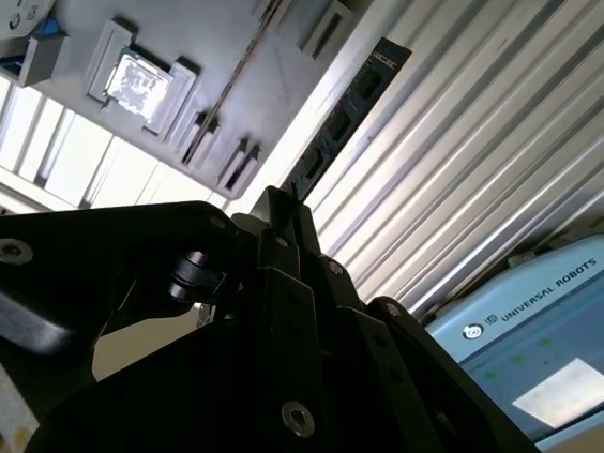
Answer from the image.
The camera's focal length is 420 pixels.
Q1. Would the square silver processor make it through a 5.1 cm-wide passage?
A1. yes

